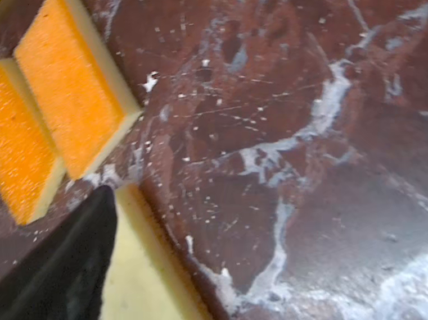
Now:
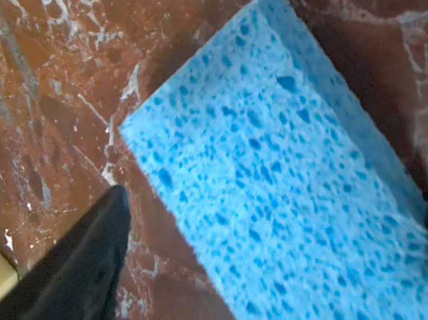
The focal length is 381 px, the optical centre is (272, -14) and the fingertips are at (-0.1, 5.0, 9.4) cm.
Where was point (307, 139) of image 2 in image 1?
out of view
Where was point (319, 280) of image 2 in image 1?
out of view
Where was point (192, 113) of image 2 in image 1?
out of view
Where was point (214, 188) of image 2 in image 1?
out of view
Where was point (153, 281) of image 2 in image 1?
[333, 166]
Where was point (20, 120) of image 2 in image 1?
out of view
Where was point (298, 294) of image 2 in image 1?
out of view
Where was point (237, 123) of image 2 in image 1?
out of view
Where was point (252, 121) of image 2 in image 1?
out of view
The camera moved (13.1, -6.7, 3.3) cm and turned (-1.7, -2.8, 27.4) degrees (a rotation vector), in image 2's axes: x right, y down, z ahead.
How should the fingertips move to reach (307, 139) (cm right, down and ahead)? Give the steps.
Same point in image 1: out of view, so can't triangulate
Estimated depth ≈ 9.4 cm
Right of the camera ≈ 0.9 cm
Down from the camera ≈ 3.5 cm
From the fingertips = (right, down, depth) − fingertips = (0.9, 3.5, 9.4) − (-0.1, 5.0, 9.4) = (1.0, -1.5, 0.0) cm
Is that point where the fingertips would close? maybe
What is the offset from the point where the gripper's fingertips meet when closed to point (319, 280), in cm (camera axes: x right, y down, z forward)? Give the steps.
Same point in image 1: out of view, so can't triangulate
Estimated depth ≈ 10.1 cm
Right of the camera ≈ 1.3 cm
Down from the camera ≈ 7.3 cm
From the fingertips = (right, down, depth) − fingertips = (1.3, 7.3, 10.1) − (-0.1, 5.0, 9.4) = (1.4, 2.3, 0.7) cm
Is that point where the fingertips would close? no
